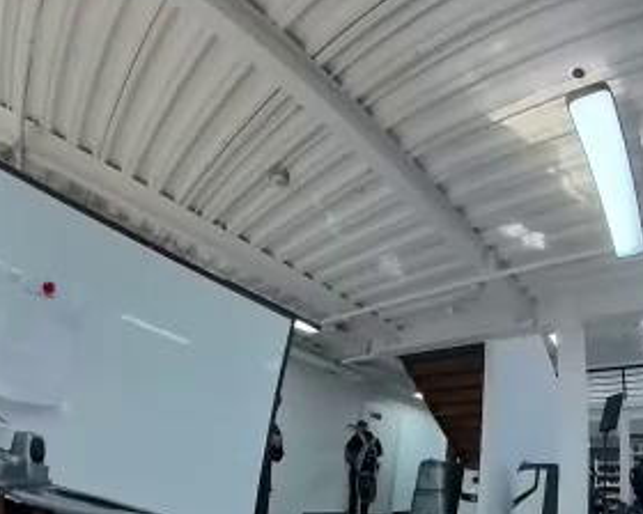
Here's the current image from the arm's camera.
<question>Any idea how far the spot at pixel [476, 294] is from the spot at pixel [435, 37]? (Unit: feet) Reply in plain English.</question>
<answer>7.9 feet or so.</answer>
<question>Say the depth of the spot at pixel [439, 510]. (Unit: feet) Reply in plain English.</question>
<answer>The depth is 11.2 feet.</answer>
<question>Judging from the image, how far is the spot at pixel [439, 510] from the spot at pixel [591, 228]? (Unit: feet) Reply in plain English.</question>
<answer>I'd say 12.4 feet.</answer>
